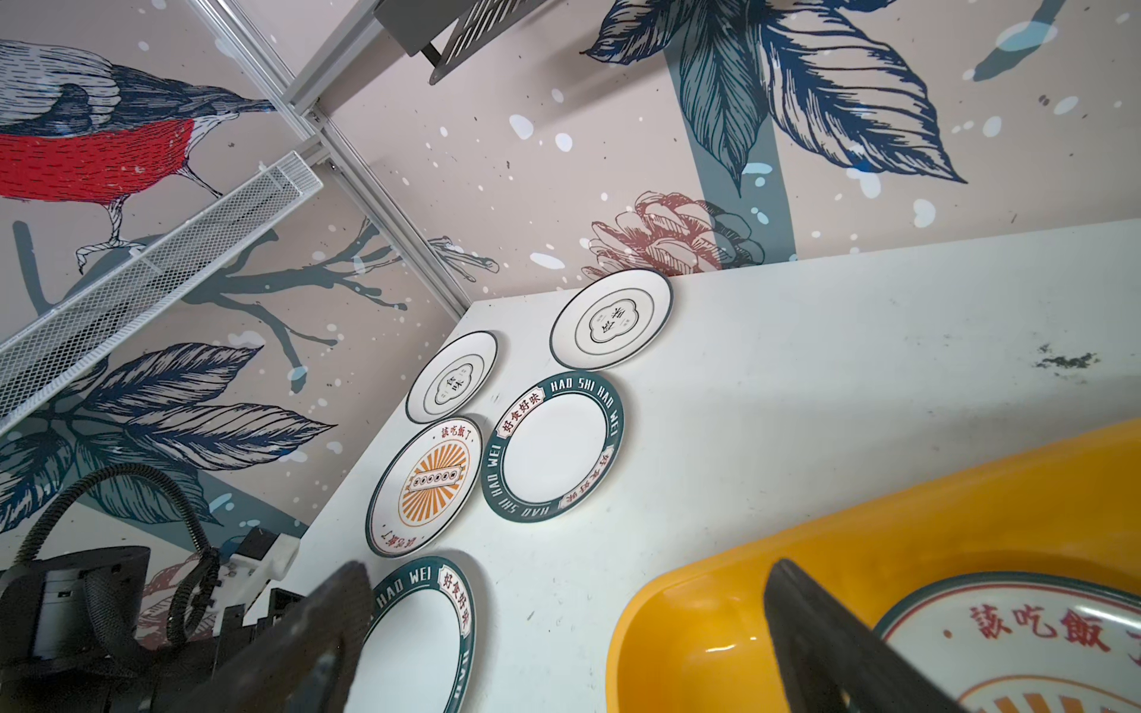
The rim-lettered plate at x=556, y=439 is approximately 18.0 cm in width.
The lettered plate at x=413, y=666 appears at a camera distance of 36.7 cm.
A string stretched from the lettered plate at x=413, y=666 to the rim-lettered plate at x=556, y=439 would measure 23.8 cm.
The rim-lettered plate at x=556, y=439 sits 46.0 cm from the camera.
